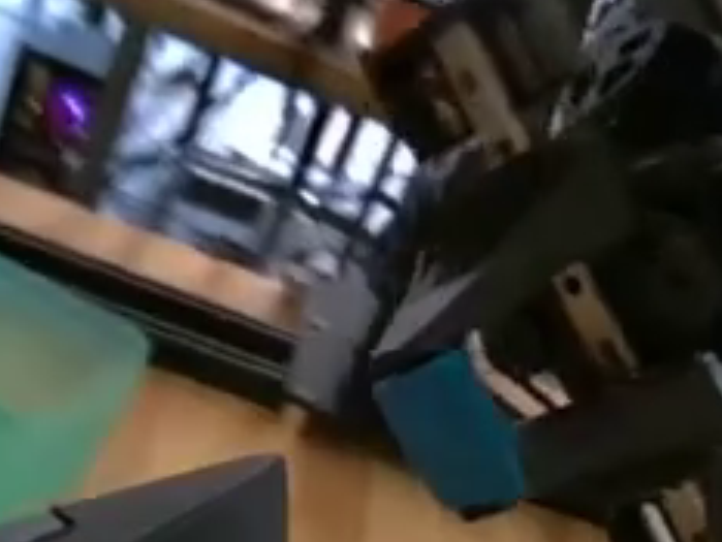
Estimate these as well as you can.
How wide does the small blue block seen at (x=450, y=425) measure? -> 2.2 cm
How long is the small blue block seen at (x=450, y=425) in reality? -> 3.5 cm
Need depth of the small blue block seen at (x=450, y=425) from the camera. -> 20.7 cm
